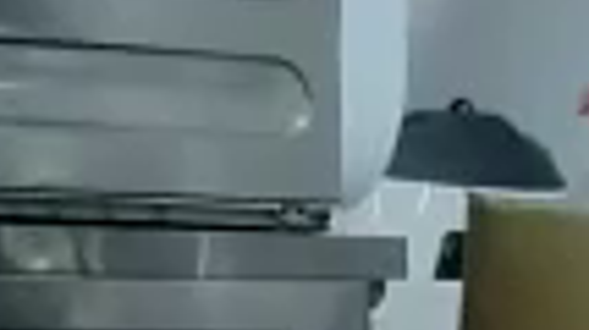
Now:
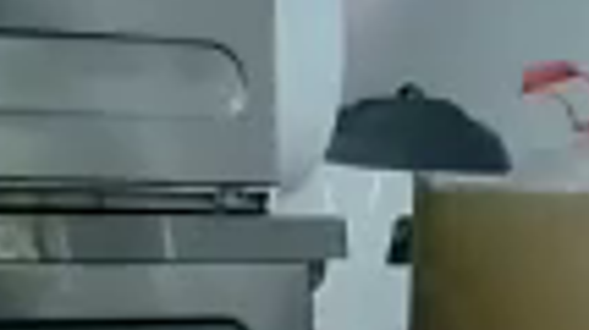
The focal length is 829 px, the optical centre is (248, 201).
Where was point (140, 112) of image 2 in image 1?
[204, 127]
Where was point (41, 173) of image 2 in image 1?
[104, 186]
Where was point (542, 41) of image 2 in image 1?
out of view
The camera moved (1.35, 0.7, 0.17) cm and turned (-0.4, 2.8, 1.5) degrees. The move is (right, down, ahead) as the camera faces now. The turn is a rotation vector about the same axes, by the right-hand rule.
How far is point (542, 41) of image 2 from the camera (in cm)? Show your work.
In image 1: out of view, so can't triangulate
Estimated depth ≈ 141.2 cm
